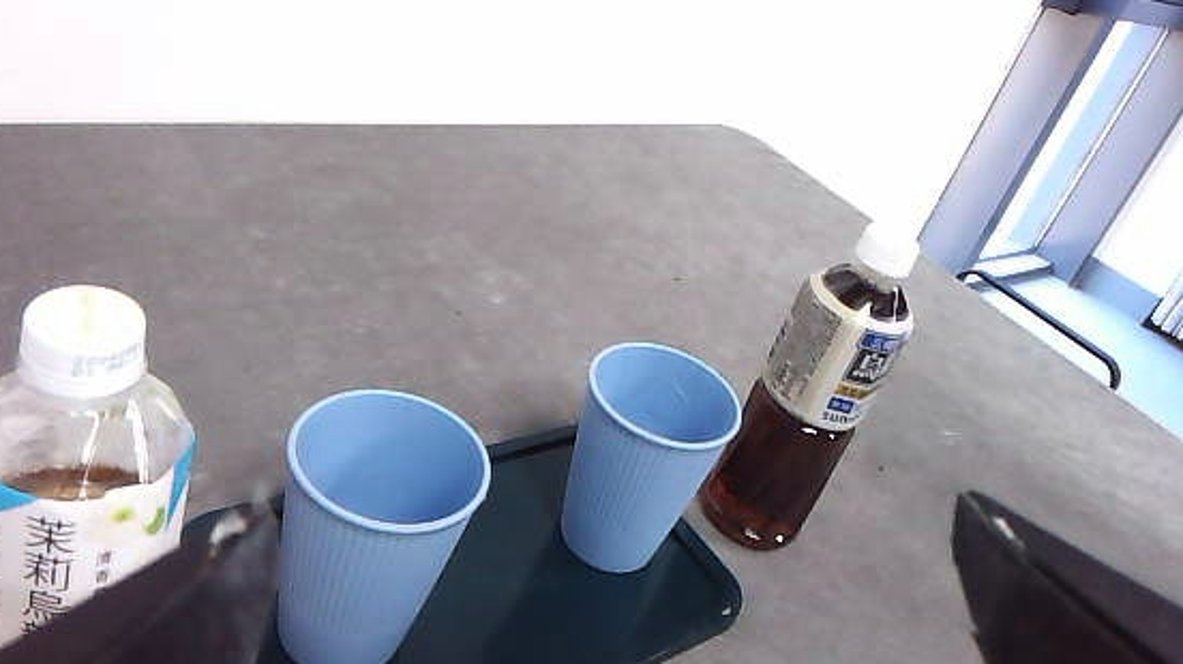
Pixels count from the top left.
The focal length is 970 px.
- Measured from the camera, what are the coordinates of the bottle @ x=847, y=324 along x forward, y left, z up? Please use cm.
= (52.1, -12.3, -1.7)
